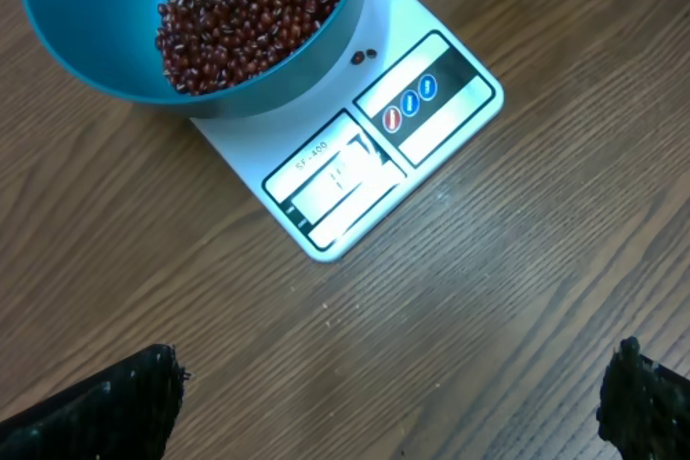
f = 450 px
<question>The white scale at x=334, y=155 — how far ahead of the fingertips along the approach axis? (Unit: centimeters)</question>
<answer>18.1 cm</answer>
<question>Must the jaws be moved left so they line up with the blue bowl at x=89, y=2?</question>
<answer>Yes</answer>
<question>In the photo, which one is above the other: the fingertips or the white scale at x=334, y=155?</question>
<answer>The white scale at x=334, y=155</answer>
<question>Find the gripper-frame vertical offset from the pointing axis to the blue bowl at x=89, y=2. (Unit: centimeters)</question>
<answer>Up: 6.9 cm</answer>
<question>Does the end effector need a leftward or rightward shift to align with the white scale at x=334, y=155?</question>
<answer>Left</answer>
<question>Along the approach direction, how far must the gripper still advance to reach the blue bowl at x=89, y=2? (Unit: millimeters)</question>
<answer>184 mm</answer>
